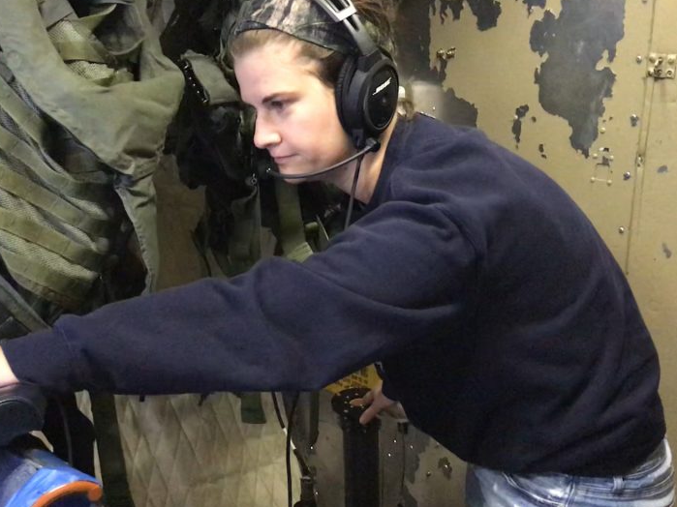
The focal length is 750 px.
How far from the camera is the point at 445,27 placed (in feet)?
4.92

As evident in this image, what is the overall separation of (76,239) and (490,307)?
0.56 m

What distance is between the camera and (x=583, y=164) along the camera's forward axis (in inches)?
51.4

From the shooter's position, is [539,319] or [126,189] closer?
[539,319]

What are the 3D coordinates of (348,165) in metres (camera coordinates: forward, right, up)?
(0.93, 0.01, 0.11)

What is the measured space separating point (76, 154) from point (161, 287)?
544 millimetres

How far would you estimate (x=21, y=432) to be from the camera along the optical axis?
70cm

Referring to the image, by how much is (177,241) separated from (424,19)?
2.24 ft

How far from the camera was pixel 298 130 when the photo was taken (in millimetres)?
877

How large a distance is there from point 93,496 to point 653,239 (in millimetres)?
960

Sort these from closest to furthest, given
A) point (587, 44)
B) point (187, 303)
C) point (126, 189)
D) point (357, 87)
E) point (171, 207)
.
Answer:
point (187, 303) < point (357, 87) < point (126, 189) < point (587, 44) < point (171, 207)

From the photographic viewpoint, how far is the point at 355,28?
838 mm

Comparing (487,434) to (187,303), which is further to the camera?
(487,434)

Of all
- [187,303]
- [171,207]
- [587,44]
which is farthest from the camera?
[171,207]

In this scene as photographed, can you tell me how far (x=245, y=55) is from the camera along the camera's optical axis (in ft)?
2.87

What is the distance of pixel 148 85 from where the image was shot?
1019mm

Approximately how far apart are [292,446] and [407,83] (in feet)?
3.03

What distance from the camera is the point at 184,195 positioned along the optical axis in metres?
1.53

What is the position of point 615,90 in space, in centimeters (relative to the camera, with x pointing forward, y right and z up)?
(123, 45, 26)

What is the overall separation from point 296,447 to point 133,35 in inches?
46.7

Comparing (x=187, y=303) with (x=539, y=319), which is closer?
(x=187, y=303)

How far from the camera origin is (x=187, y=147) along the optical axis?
1292 millimetres

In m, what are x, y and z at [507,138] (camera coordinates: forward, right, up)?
(1.43, 0.32, 0.22)
